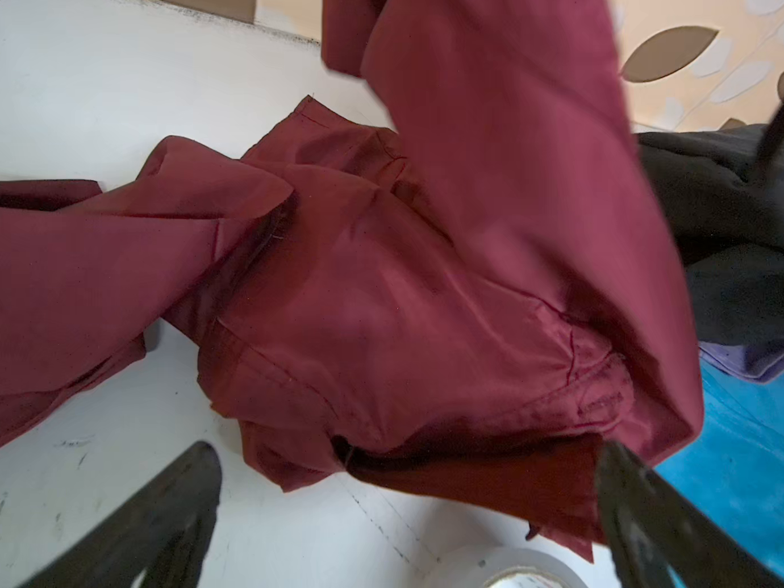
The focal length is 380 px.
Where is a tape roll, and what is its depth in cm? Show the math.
Pixel: (500, 561)
Endpoints: (437, 567), (568, 567)
Size in the image = 568 - 437 = 131 px
True size: about 6.8 cm
Depth = focal length * true size / size in the image = 380 * 6.8 / 131 = 19.7 cm
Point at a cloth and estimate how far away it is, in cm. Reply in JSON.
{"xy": [765, 468], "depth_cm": 29.1}
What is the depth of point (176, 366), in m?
0.216
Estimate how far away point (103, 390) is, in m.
0.200
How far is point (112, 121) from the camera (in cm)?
29.2
